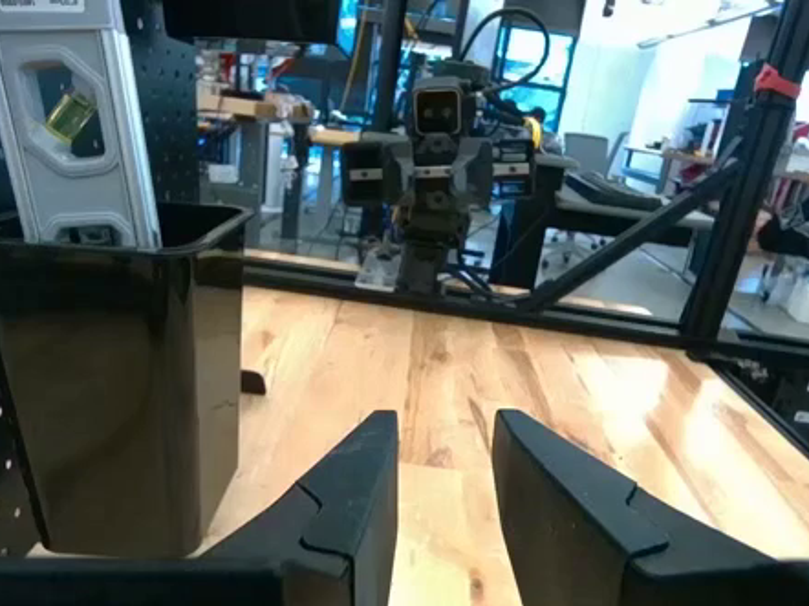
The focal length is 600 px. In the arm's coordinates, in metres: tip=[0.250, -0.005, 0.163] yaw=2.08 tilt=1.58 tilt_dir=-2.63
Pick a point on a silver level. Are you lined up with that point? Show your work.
Silver level: pixel (61, 110)
Where the gripper would land if lowered straight down: below the picture
Offset right in the picture: about -0.136 m
Offset up in the picture: about 0.119 m
Picture right, in the arm's axes = (cos(yaw), sin(yaw)) = (cos(2.08), sin(2.08)) = (-0.487, 0.873)
Picture up, in the arm's axes = (-sin(yaw), cos(yaw)) = (-0.873, -0.487)
Move = offset right * picture right + offset up * picture up = -0.136 * (-0.487, 0.873) + 0.119 * (-0.873, -0.487) = (-0.038, -0.177) m
Goal = tip + move = (0.250, -0.005) + (-0.038, -0.177) = (0.212, -0.182) m
Distance to move = sqrt((-0.038)^2 + (-0.177)^2) = 0.181 m
Lined up (within 0.02 m)? 0.181 >= 0.02, so no
